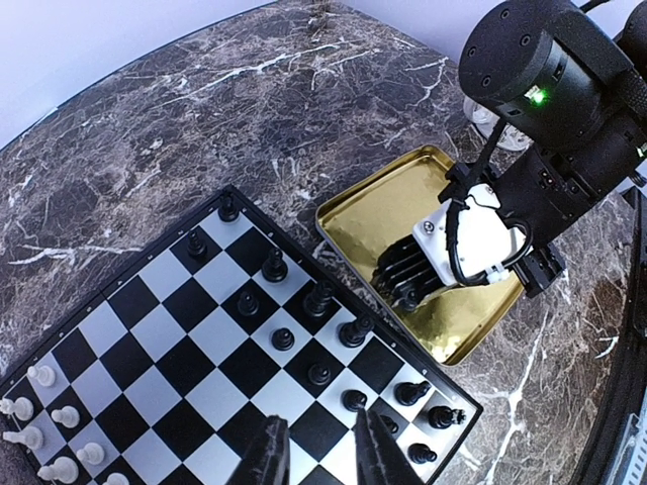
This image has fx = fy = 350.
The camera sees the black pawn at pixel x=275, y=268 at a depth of 25 cm.
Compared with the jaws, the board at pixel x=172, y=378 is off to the left.
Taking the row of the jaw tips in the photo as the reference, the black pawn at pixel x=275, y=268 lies above it.
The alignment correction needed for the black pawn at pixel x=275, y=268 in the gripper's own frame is 3 cm to the left and 3 cm down.
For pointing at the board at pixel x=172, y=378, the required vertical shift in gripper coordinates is down.
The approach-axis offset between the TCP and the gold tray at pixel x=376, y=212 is 24 cm.
